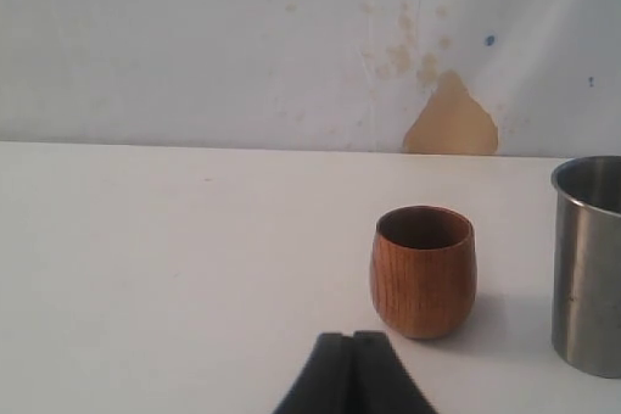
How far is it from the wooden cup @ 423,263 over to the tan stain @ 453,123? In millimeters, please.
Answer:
Roughly 371 millimeters.
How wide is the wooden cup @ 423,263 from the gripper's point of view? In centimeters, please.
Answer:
Roughly 7.0 centimeters.
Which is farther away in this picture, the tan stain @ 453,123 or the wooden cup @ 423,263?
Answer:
Farther: the tan stain
